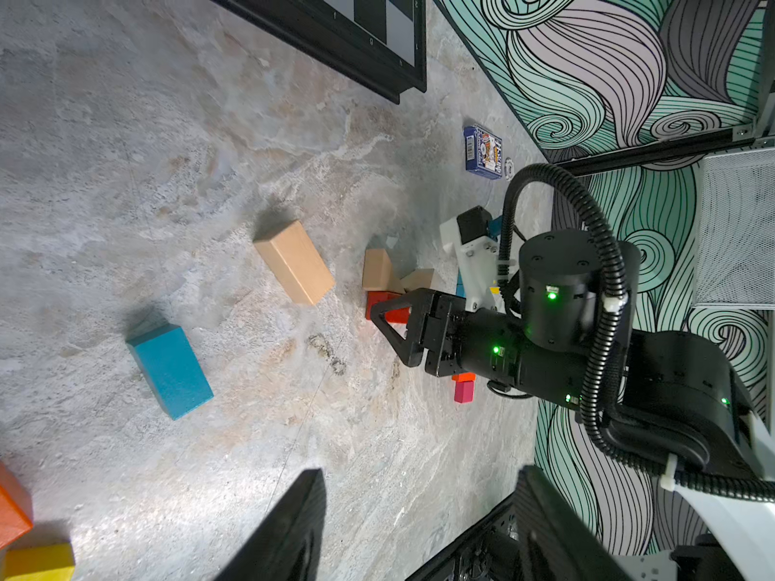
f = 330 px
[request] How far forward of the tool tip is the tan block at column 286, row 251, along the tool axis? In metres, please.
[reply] Approx. 0.175m
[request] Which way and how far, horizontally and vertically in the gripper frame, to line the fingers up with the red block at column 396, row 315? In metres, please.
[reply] Left by 0.022m; down by 0.083m
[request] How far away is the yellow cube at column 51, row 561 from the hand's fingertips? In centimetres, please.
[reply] Approx. 21.6cm
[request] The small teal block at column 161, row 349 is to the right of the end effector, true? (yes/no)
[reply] No
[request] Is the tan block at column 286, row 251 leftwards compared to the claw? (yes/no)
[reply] Yes
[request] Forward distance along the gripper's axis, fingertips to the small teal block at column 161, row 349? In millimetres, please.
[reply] Approx. 98mm
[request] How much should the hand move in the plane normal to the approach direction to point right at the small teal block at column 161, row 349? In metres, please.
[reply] Left by 0.154m; down by 0.026m
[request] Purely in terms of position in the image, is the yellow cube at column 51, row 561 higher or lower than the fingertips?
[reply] Lower
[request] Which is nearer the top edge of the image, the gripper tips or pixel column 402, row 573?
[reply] The gripper tips
